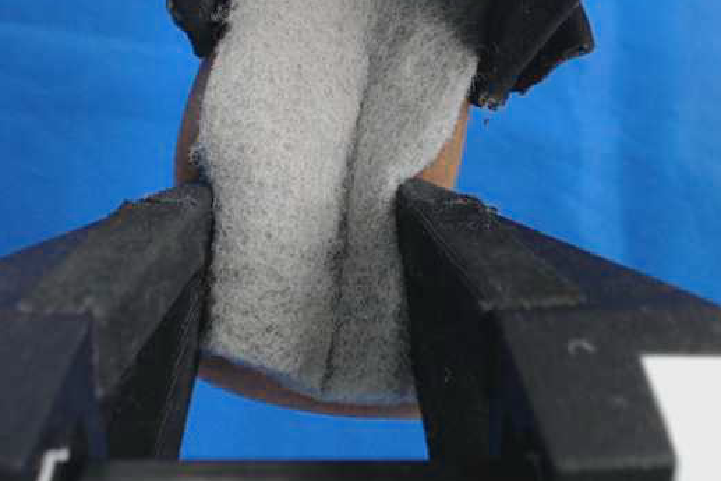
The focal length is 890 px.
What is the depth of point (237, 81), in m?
0.148
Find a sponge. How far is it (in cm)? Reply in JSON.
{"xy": [346, 56], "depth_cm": 15.5}
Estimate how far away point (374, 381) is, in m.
0.142
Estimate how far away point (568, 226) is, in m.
0.298
